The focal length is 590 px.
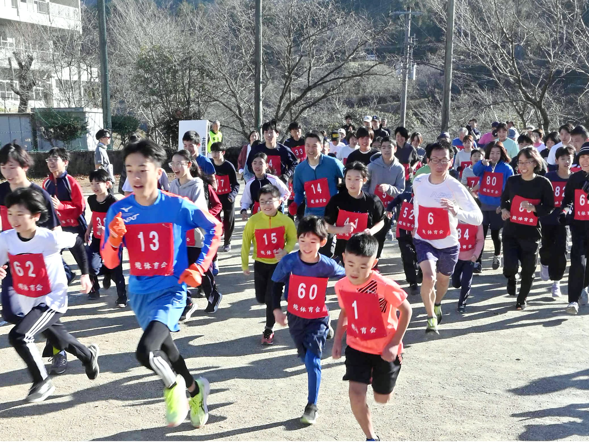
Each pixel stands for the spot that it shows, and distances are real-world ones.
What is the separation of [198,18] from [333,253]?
22.9 meters

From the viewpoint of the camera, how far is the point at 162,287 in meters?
3.92

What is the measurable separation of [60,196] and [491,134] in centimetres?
1017

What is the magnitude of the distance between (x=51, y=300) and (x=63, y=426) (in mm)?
1019

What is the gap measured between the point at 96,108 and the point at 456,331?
23.1 metres

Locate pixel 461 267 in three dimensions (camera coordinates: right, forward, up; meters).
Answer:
(2.01, 7.02, -0.56)

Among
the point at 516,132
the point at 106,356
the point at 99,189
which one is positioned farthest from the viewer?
the point at 516,132

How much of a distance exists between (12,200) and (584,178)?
585 cm

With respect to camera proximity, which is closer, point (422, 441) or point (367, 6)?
point (422, 441)

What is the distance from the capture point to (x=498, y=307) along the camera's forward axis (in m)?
6.99

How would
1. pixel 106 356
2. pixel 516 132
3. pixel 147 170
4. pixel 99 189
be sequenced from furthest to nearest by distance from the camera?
pixel 516 132
pixel 99 189
pixel 106 356
pixel 147 170

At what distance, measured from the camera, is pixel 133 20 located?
33.3 meters

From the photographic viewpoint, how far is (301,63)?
2222 cm

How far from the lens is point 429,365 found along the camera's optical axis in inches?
206

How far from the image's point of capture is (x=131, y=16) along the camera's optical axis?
3387 centimetres

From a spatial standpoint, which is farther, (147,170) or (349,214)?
(349,214)

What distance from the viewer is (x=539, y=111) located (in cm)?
1877

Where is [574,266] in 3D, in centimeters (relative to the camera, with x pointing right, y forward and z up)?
(320, 669, -52)

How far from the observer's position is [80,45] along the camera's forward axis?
32.2 metres

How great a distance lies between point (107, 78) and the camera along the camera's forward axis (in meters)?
19.9

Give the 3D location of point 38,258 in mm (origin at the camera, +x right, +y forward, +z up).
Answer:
(-2010, 4593, -291)

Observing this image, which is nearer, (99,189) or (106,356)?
(106,356)

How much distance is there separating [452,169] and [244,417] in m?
5.83
